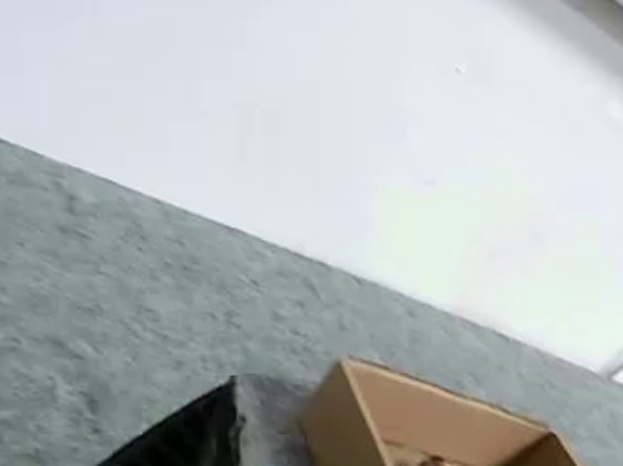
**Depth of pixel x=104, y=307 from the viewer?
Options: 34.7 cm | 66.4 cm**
34.7 cm

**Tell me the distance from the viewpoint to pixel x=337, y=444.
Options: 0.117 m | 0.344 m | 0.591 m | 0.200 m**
0.344 m

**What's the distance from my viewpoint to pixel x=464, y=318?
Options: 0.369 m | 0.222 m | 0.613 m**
0.613 m

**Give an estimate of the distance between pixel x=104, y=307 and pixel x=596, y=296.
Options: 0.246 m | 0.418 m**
0.418 m

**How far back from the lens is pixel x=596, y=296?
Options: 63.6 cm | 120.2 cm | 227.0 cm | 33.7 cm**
63.6 cm

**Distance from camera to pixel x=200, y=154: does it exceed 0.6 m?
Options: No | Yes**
No

